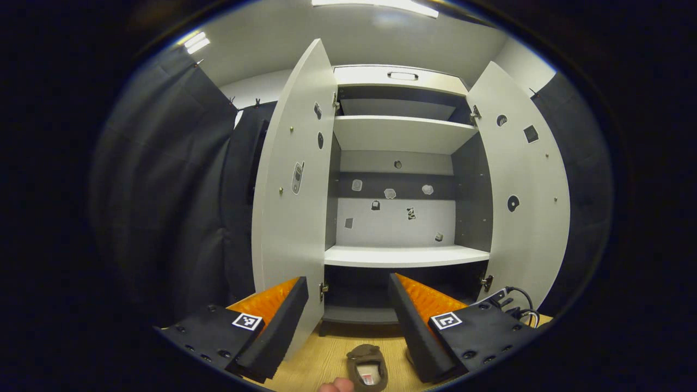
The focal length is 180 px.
Distance (the point at [233, 283], the point at [341, 78]) (centimeters): 153.1
the point at [427, 101] depth value (centimeters): 62.5
the point at [212, 159] distance from lens (centimeters): 88.1
the point at [310, 320] observed depth (centimeters): 30.5
camera depth of the point at [233, 283] (centimeters): 90.8
viewer distance to the point at [438, 231] (centimeters): 76.1
